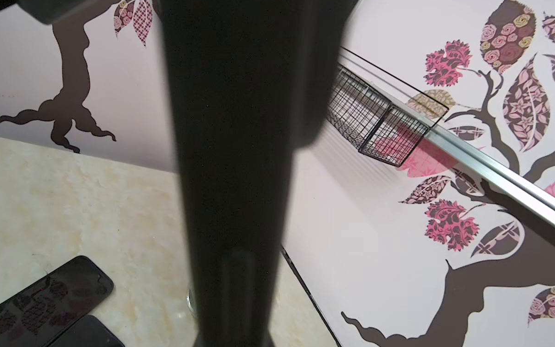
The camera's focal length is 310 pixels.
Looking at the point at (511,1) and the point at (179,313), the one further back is the point at (511,1).
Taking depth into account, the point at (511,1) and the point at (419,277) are 48.4 cm apart.
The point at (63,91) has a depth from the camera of 59.0 cm.
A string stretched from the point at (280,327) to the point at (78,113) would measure 59.6 cm.
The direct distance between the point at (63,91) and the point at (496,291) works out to 86.6 cm.
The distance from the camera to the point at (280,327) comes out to 59.7 cm.
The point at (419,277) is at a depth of 63.9 cm.
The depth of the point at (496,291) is 56.4 cm.
